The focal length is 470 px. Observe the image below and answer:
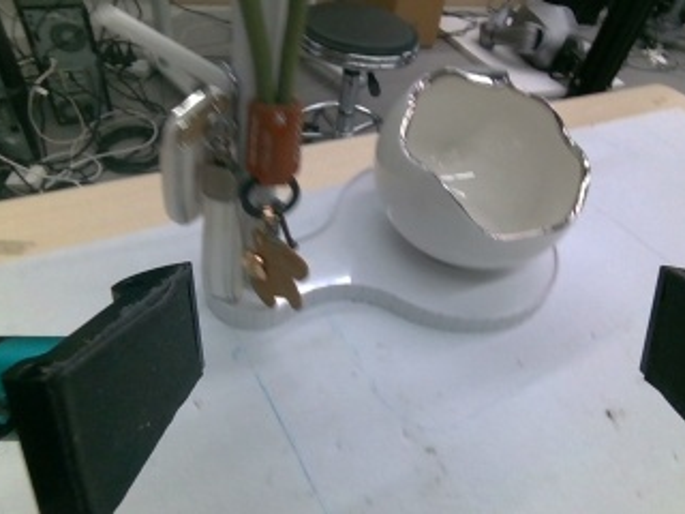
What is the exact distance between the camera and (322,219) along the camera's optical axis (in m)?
0.33

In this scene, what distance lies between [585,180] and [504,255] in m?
0.08

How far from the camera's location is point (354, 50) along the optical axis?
108.4 cm

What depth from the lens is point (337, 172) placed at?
42.3 centimetres

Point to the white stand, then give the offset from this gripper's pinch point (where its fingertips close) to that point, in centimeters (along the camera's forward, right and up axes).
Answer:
(223, 281), offset (14.3, -8.1, -0.6)

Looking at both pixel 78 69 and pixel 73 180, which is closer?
pixel 73 180

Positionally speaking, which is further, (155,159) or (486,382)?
(155,159)

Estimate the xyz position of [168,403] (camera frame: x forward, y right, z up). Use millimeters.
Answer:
(83, -30, -26)

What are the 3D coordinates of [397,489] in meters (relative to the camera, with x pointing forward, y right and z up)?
(0.222, 0.027, -0.112)

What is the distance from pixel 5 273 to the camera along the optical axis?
28.3cm

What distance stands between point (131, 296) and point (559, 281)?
0.32 meters

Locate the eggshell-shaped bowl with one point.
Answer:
(482, 178)

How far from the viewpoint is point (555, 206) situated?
0.30 meters

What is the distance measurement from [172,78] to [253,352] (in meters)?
1.63

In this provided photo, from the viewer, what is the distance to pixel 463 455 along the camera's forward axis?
0.779ft

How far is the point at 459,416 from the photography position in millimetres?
252

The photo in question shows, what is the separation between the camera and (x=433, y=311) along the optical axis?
0.28 meters

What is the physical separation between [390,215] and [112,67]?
174.4cm
